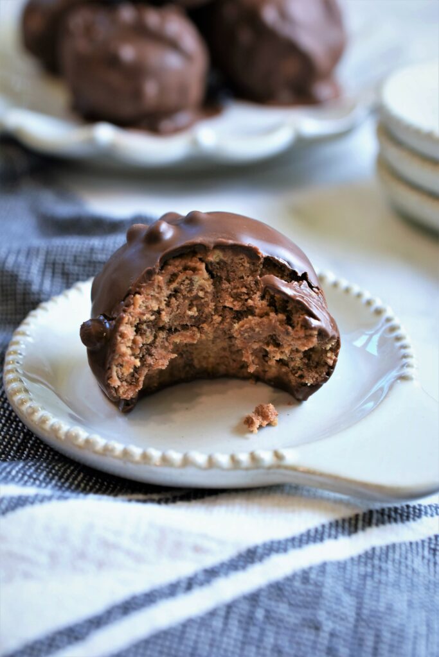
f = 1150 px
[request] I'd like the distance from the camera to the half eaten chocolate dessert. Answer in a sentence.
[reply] That's 23.1 cm.
